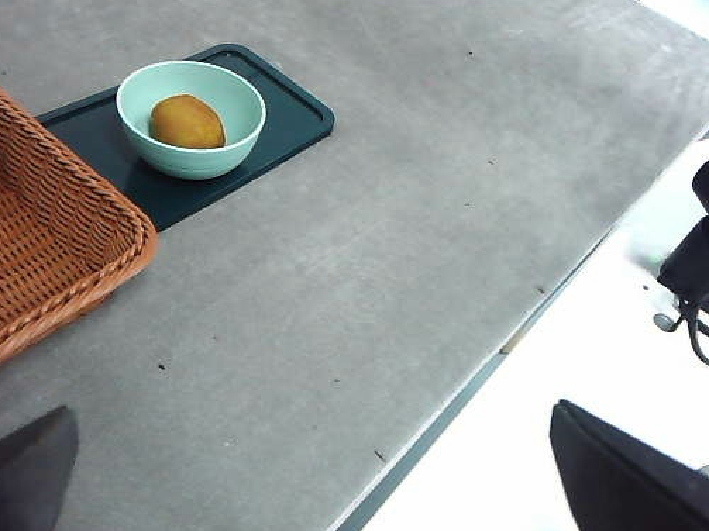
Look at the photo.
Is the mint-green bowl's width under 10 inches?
Yes.
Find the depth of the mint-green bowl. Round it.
22 inches.
